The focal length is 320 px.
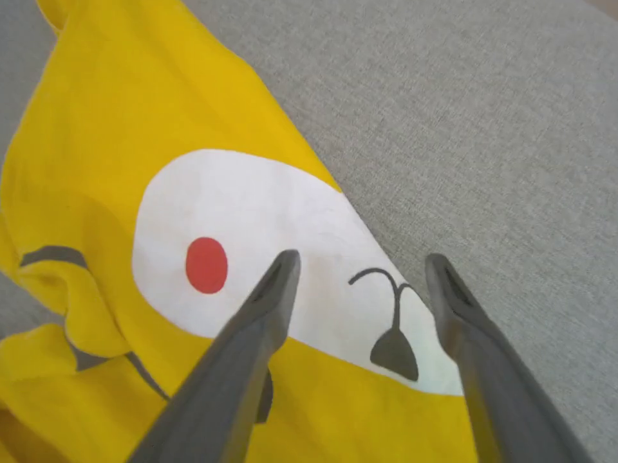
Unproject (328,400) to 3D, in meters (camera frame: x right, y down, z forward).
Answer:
(0.008, 0.067, 0.124)

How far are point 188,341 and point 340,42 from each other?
15.8 centimetres

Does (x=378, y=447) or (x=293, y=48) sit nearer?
(x=378, y=447)

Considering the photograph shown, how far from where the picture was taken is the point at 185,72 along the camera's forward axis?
0.494 ft

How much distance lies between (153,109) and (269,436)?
14.8 centimetres

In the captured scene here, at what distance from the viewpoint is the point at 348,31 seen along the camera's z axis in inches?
6.28

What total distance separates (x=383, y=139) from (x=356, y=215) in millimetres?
41

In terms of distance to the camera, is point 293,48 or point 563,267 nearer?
point 563,267

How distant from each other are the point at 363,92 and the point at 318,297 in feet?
0.328

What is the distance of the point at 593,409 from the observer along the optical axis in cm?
11.7

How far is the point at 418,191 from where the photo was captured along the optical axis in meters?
0.140

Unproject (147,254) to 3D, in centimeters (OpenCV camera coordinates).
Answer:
(-6.8, 1.0, 14.2)

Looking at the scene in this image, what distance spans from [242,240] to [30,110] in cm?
10.5

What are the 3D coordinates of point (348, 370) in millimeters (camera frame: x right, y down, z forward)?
(16, 56, 125)

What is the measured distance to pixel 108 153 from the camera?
14.7 cm

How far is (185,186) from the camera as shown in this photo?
0.478 ft

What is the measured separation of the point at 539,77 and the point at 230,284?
0.183 meters

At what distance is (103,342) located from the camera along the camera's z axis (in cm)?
12.2

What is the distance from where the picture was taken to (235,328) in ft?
0.246

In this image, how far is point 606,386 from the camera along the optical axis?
11.8 centimetres

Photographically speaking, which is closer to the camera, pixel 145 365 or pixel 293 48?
pixel 145 365
